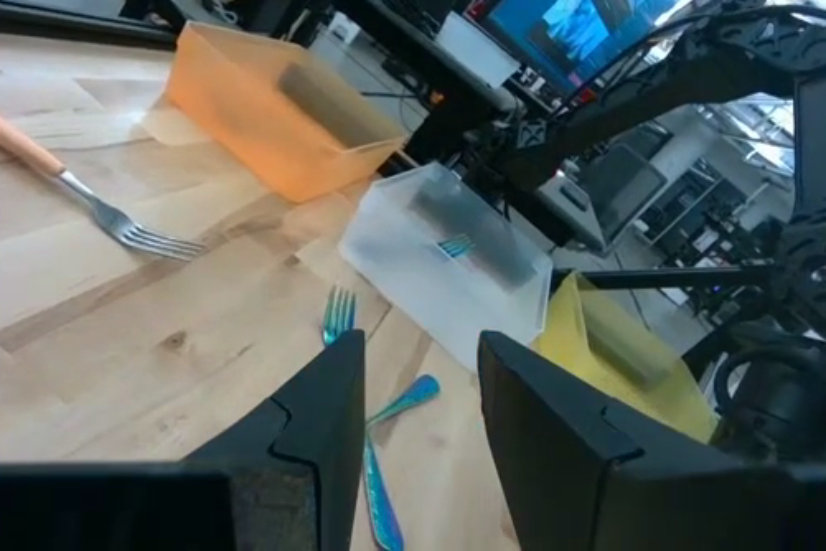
Q: In the tool frame, what's the up-or-down component of the offset to the orange tray at pixel (262,96) from the tool axis? Give it in metres.
A: up: 0.030 meters
Q: left or right of the jaws: the orange tray at pixel (262,96)
A: left
Q: Does the TCP fall short of the blue fork at pixel (340,314) after 0.5 meters along its heading? Return a boolean.
A: false
Q: Compute the distance along the gripper's forward axis from the finger tips to the orange tray at pixel (262,96). Give it in metres.
A: 0.379 meters
Q: In this picture, the blue fork at pixel (340,314) is left of the gripper or right?
A: left
